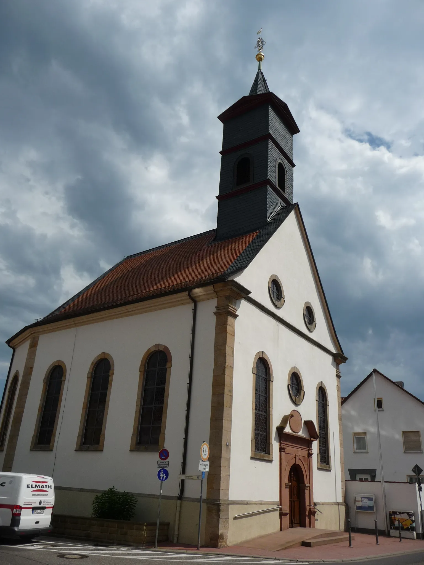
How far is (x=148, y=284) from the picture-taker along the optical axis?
19469 mm

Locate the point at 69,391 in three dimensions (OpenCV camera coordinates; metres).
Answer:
(-5.54, 4.25, 19.12)

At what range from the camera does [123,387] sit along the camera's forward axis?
1719 cm

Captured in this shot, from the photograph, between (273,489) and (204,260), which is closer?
(273,489)

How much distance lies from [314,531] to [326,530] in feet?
2.32

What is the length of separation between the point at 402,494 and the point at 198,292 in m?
12.6

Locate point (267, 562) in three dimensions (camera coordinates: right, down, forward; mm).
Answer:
(1211, 6134, 10766)

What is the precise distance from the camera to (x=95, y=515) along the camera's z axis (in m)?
14.7

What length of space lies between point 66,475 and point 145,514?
4.33 meters

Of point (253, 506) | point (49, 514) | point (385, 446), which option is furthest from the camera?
point (385, 446)

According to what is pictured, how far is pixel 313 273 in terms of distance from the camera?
22547 millimetres

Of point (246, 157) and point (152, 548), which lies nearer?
point (152, 548)

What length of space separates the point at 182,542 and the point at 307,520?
19.7ft

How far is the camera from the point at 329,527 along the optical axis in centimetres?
1912

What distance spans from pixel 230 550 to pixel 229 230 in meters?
12.8

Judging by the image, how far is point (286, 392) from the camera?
1780cm

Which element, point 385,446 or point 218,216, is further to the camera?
point 385,446

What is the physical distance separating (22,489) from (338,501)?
13775 millimetres

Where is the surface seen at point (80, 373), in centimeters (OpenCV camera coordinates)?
(-509, 352, 1900)

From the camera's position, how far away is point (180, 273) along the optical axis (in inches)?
742

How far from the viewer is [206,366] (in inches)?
588

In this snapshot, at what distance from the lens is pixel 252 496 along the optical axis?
14586mm

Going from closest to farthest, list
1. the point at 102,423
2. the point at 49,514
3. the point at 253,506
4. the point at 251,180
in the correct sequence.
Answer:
the point at 49,514
the point at 253,506
the point at 102,423
the point at 251,180
